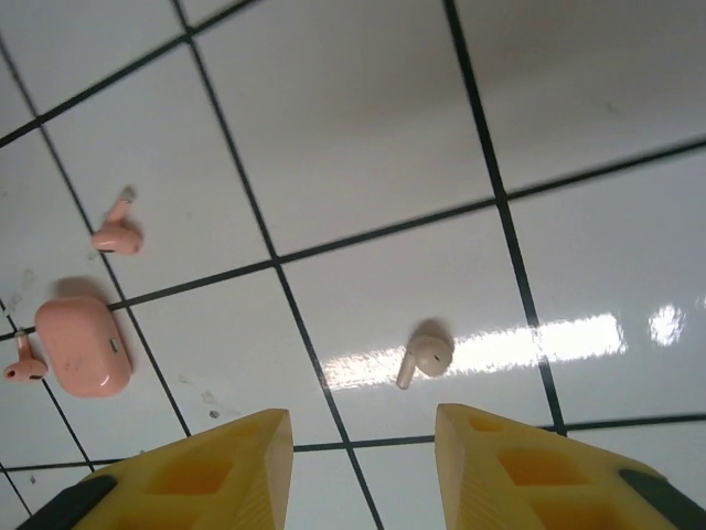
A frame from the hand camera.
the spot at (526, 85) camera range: 0.146 metres
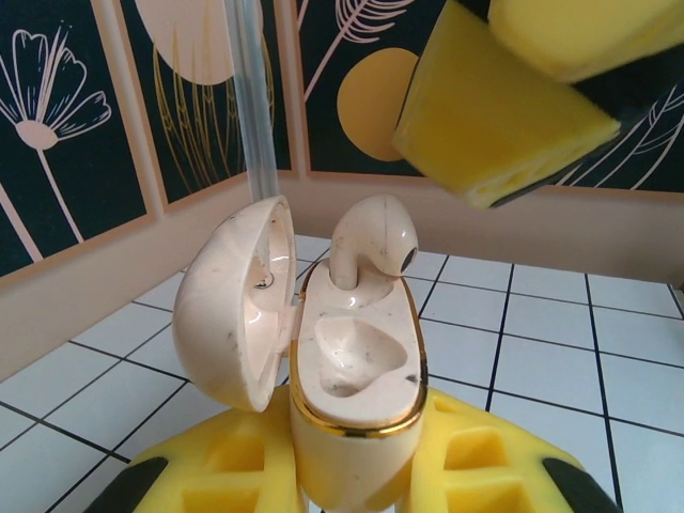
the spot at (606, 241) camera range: 0.649 metres
